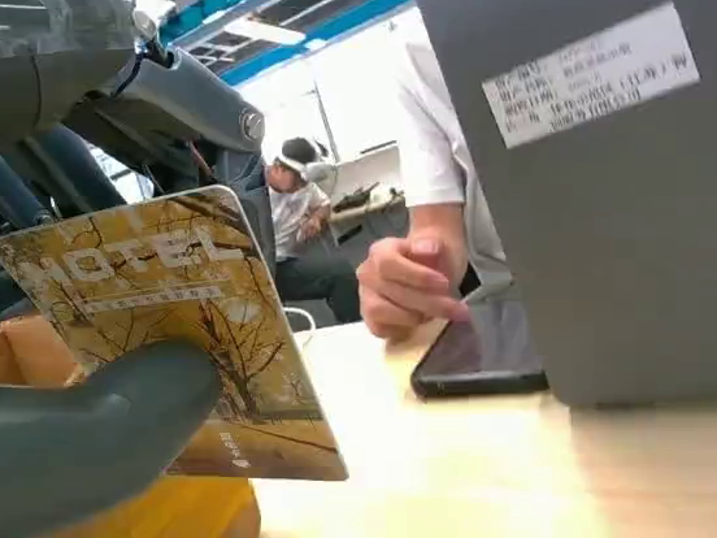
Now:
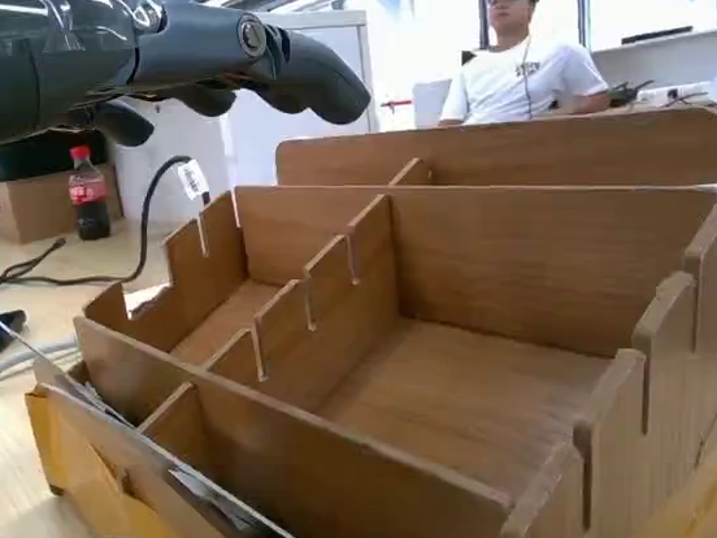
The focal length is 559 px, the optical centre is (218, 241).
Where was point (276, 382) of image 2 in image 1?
out of view
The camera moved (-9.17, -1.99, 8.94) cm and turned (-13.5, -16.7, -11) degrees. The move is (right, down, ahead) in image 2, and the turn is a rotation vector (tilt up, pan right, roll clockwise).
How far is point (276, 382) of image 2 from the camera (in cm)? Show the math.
Match in image 1: out of view, so can't triangulate
Estimated depth ≈ 18.9 cm
